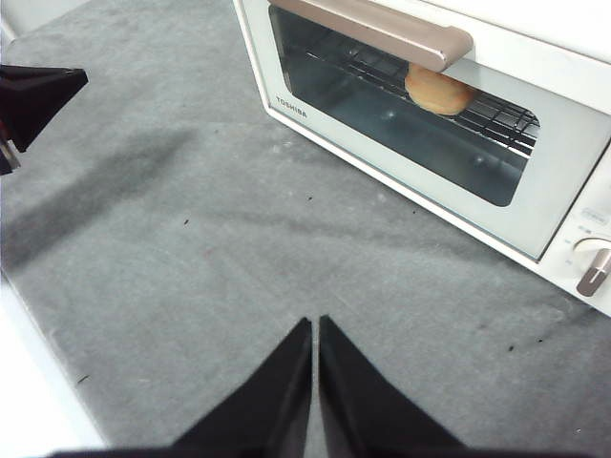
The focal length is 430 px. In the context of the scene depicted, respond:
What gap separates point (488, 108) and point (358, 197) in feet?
0.451

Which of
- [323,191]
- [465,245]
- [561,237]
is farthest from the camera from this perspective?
[323,191]

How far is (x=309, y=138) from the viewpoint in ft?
1.425

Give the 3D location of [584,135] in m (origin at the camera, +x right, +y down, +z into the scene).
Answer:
(0.138, -0.047, 0.220)

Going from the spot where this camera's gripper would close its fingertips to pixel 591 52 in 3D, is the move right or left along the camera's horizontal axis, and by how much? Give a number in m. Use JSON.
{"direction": "right", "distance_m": 0.121}

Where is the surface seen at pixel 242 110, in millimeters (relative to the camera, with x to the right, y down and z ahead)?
(-82, -137, 502)

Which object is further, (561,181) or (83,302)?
(83,302)

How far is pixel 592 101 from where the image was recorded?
202 mm

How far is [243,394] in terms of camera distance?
0.266ft

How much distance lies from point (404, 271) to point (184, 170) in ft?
0.835

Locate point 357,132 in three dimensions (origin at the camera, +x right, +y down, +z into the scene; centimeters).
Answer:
(3.9, -8.4, 37.6)

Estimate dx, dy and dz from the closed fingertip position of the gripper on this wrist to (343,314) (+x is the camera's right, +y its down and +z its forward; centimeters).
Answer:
(2.3, 4.1, 22.5)

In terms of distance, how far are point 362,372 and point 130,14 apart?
72.9cm

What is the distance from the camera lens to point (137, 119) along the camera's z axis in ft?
1.691

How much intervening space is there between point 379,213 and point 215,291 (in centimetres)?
16.4

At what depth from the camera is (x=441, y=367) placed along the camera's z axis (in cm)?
31.6

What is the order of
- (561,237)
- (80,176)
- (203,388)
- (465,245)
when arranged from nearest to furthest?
(561,237) → (203,388) → (465,245) → (80,176)

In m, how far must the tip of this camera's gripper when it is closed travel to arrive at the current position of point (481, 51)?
0.183

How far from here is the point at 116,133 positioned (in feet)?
1.662

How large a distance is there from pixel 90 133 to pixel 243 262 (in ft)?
0.911

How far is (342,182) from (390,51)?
0.194 metres

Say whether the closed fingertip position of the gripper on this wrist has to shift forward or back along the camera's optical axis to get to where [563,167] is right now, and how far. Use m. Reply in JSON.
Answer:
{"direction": "forward", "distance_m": 0.119}

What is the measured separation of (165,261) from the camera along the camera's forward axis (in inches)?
15.65

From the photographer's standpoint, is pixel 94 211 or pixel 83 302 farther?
pixel 94 211

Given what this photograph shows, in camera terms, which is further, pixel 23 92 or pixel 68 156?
pixel 68 156

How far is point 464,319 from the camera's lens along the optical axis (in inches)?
13.13

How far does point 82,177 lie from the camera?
0.472 meters
